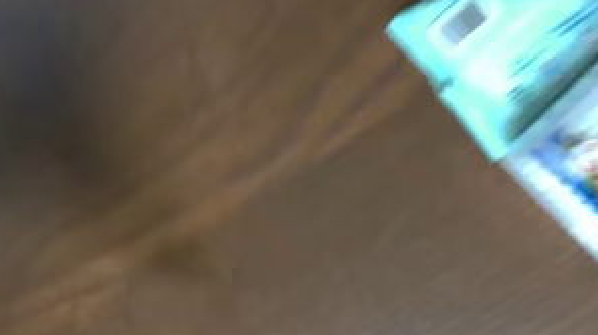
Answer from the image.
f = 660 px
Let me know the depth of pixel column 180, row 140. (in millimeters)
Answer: 394 mm.
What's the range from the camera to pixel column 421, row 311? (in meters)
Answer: 0.34 m.
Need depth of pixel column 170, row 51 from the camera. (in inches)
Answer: 16 in.
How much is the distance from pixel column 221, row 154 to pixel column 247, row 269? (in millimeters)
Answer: 69 mm.
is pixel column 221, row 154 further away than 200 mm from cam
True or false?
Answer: True.
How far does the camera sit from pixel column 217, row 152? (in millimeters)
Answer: 385 mm.
